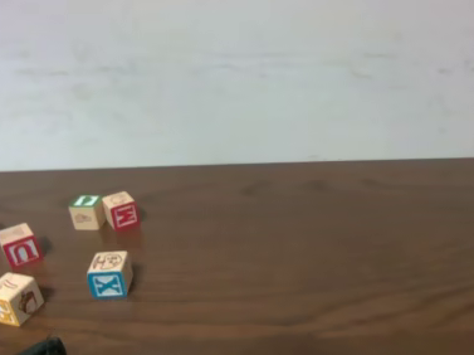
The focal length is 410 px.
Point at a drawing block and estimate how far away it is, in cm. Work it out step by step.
Position in the image: (110, 275)
Endpoints: (110, 252), (110, 297)
Size in the image = 297 - 252 = 45 px
Actual size ≈ 4.0 cm
Distance = focal length · actual size / size in the image = 410 · 4.0 / 45 = 36.4 cm
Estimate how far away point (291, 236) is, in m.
0.445
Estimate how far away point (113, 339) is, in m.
0.322
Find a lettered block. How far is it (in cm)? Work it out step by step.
Position in the image: (18, 241)
Endpoints: (11, 228), (28, 262)
Size in the image = √((28 - 11)² + (262 - 228)²) = 38 px
Actual size ≈ 3.7 cm
Distance = focal length · actual size / size in the image = 410 · 3.7 / 38 = 39.9 cm
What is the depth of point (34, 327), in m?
0.332
